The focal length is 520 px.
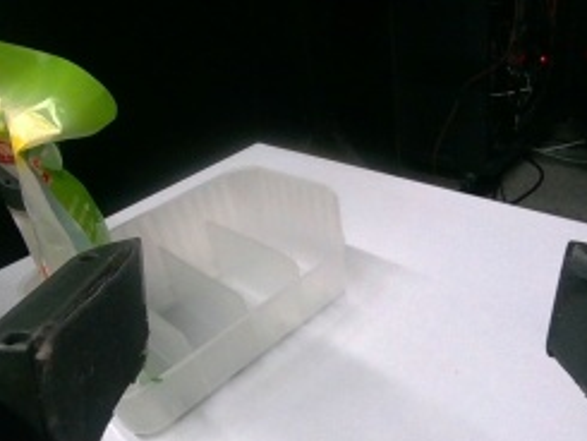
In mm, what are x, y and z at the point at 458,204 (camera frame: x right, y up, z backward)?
(177, 16, -560)

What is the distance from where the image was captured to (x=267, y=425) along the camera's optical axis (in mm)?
350

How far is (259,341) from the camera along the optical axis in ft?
1.306

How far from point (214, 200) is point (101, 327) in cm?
43.4

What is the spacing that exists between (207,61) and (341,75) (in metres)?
0.541

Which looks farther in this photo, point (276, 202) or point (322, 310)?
point (276, 202)

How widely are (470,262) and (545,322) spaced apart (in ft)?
0.311

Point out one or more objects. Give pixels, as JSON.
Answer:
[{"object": "clear plastic container", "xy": [245, 281]}]

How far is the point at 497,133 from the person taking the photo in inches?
74.01

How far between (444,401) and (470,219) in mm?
239

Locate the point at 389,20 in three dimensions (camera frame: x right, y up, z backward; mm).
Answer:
(299, 623, -1654)

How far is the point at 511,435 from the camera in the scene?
31.0 cm

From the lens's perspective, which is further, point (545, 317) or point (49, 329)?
point (545, 317)

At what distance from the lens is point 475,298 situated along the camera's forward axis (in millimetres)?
426

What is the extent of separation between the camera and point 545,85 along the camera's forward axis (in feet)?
6.585

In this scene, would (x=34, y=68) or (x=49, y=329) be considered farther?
(x=34, y=68)

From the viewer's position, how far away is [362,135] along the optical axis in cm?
191.2

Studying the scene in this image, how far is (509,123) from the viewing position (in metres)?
1.950
